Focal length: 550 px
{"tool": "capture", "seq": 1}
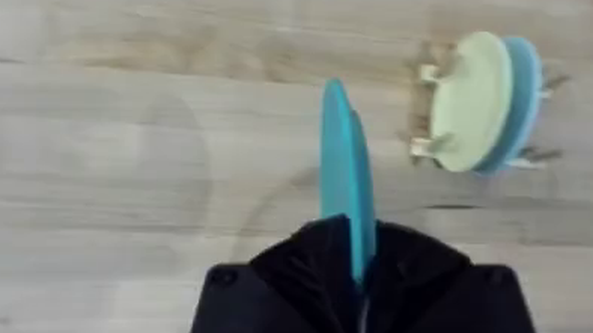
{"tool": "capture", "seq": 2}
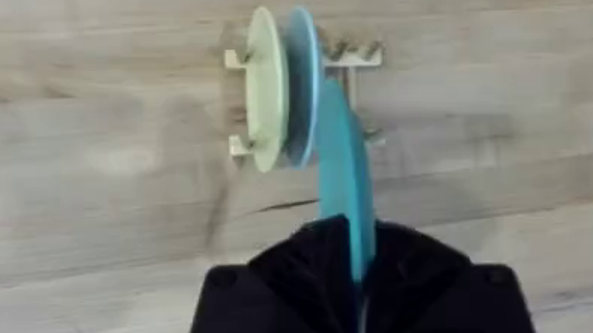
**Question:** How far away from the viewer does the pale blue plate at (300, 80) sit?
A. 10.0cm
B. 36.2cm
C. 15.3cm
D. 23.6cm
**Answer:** B.

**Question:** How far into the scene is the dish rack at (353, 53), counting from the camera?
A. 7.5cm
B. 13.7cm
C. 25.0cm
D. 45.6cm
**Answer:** D.

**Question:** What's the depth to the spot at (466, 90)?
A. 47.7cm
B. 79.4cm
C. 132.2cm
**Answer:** A.

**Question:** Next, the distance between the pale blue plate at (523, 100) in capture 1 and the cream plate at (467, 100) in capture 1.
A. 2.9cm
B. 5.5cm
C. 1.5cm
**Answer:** B.

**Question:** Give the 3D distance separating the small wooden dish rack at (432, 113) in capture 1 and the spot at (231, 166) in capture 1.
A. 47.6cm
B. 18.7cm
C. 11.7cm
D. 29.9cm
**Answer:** B.

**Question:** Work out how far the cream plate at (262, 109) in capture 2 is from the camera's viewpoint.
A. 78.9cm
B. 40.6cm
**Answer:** B.

